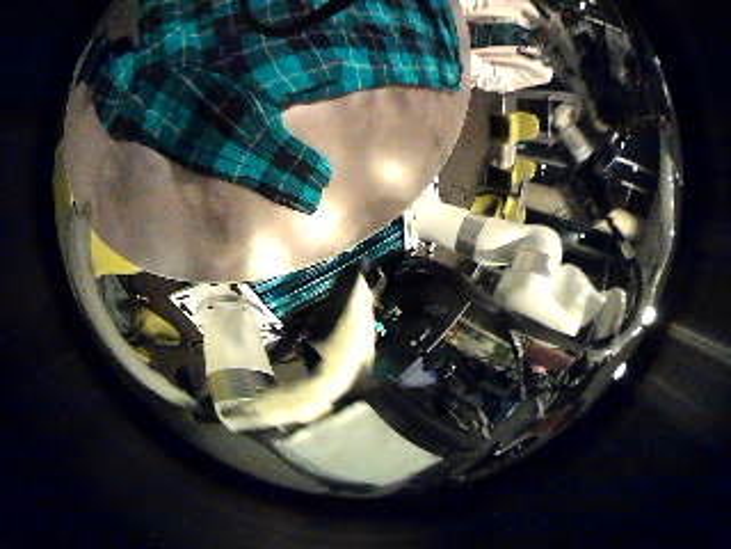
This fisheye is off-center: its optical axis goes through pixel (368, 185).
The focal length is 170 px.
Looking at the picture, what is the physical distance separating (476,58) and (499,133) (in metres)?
2.439

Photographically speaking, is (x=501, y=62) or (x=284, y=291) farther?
(x=501, y=62)

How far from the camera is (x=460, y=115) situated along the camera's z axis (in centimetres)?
34.8

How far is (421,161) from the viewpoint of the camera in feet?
0.952

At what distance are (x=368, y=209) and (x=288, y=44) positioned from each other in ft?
0.710

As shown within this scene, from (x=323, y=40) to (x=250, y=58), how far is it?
0.244ft

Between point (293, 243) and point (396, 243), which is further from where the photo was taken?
point (396, 243)

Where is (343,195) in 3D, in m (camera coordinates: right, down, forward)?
(-0.030, 0.013, 0.211)

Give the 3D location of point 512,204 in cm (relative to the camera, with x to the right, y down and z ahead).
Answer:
(273.6, 36.9, 264.5)

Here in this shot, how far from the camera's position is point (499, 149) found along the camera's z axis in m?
2.929

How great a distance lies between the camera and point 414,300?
1.077ft

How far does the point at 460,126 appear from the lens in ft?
1.169

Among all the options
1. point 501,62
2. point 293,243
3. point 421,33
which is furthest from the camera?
point 501,62

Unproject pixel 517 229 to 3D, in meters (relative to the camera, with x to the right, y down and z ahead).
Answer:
(0.270, 0.081, 0.244)

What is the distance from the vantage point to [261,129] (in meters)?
0.125

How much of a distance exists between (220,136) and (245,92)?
41mm

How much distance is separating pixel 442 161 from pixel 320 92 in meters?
0.267

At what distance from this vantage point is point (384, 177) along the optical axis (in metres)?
0.246

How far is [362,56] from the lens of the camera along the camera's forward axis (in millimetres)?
165

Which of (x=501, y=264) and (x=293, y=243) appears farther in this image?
(x=501, y=264)

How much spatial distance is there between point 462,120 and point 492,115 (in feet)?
9.433

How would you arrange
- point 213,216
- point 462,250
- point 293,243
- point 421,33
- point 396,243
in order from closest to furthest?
point 213,216 < point 293,243 < point 421,33 < point 462,250 < point 396,243

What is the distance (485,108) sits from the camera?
2183mm
